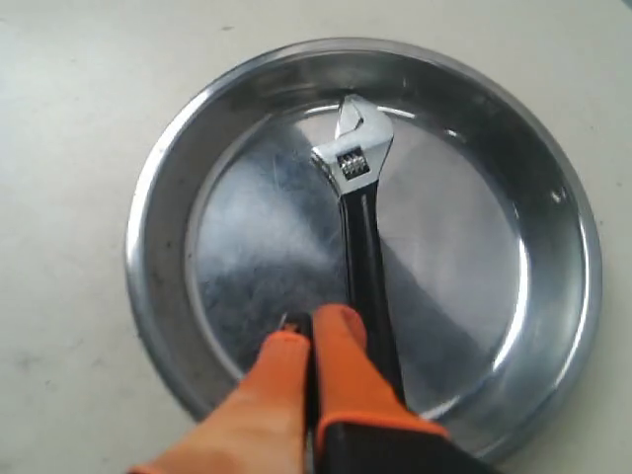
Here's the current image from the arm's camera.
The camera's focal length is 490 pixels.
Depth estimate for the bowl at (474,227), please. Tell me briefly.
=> Close to 25.9 centimeters.
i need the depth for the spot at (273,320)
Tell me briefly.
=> About 24.1 centimeters.
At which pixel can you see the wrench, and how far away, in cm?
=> (360,227), 24.0 centimeters
